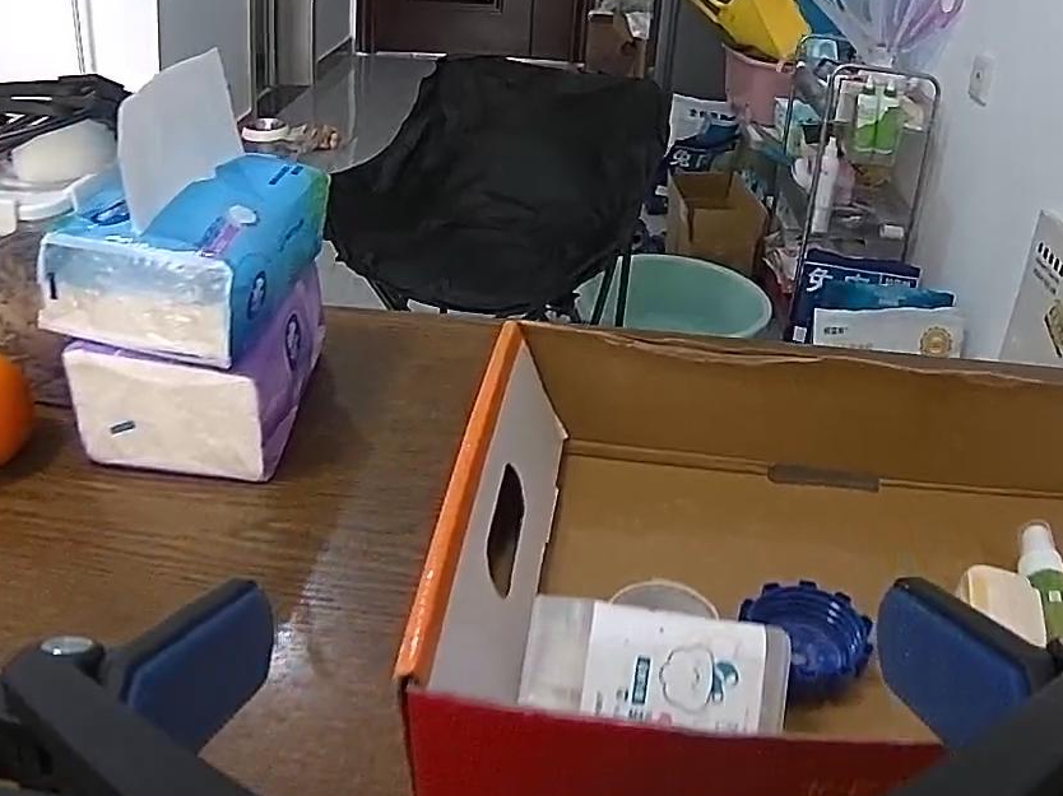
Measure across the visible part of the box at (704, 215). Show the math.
Physical size ≈ 23.1 cm
Endpoints: (669, 206), (762, 230)
Apparent size = √((762 − 669)² + (230 − 206)²) = 96 px
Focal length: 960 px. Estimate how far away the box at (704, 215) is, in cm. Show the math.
Depth = focal length × physical size / apparent size = 960 × 23.1 / 96 = 231.0 cm
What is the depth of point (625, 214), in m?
1.56
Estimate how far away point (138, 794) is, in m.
0.07
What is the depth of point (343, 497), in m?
0.43
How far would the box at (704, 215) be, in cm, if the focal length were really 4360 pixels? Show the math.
Depth = focal length × physical size / apparent size = 4360 × 23.1 / 96 = 1049.1 cm
